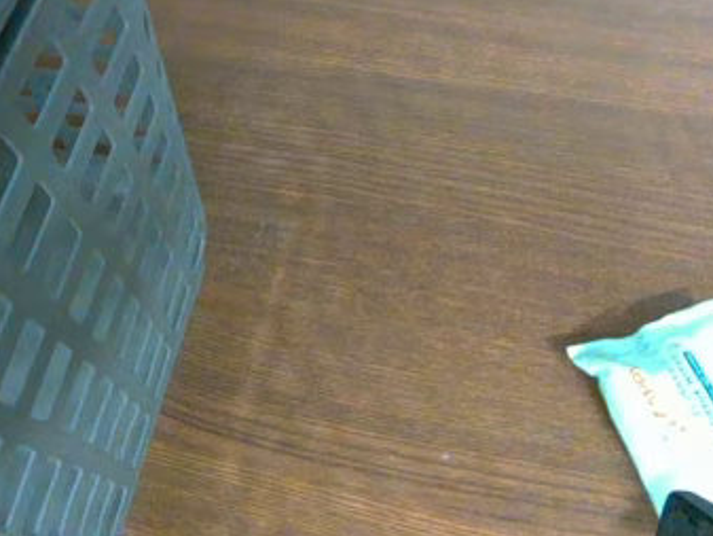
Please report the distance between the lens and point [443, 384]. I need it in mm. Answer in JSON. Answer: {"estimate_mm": 392}
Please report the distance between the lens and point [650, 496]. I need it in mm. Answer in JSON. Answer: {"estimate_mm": 353}
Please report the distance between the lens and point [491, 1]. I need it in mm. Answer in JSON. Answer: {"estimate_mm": 516}
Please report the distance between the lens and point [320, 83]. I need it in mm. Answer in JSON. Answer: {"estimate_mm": 497}
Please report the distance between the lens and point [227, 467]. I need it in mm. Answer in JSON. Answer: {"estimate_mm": 380}
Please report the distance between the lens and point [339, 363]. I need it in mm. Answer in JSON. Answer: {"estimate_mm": 403}
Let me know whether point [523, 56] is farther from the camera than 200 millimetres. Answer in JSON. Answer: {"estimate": true}
